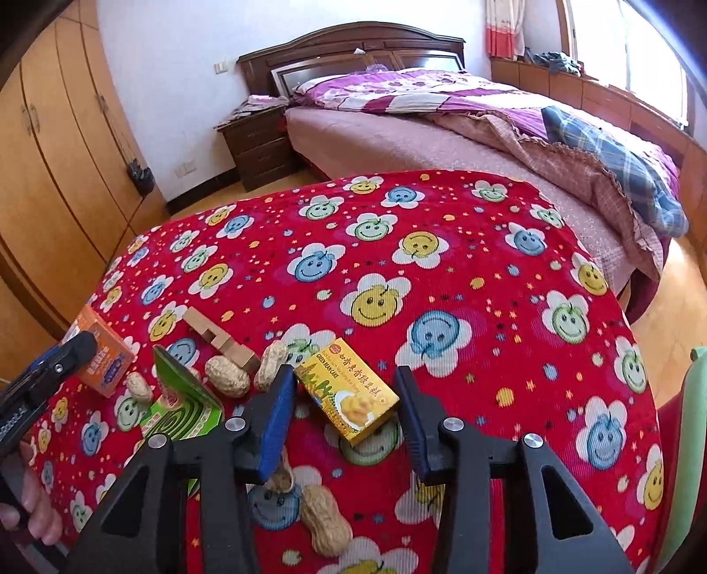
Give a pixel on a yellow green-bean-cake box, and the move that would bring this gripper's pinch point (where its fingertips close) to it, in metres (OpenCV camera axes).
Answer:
(349,396), offset (0.000, 0.000, -0.027)

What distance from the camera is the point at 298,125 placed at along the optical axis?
125.4 centimetres

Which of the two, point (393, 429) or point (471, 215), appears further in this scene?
point (471, 215)

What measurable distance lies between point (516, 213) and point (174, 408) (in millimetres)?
292

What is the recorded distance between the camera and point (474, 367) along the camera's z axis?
12.0cm

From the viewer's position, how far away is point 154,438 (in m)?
0.059

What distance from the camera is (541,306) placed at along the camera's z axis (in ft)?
0.436

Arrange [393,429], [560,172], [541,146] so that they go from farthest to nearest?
[541,146] > [560,172] > [393,429]

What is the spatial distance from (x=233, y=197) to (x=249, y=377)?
6.177ft

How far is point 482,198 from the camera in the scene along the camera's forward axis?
215mm

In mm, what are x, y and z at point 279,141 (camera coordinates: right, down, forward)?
(-451, -1059, 1538)

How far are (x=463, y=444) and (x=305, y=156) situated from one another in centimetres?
164.6

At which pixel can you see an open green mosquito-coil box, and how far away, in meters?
(185,402), 0.129 meters

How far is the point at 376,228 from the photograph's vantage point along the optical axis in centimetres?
20.6

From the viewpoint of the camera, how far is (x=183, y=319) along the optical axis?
17.7 cm

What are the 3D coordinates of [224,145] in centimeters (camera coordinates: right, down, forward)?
(-92.6, -118.1, 165.5)

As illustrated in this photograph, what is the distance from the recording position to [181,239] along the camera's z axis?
0.266 metres

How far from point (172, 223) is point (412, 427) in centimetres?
37.3
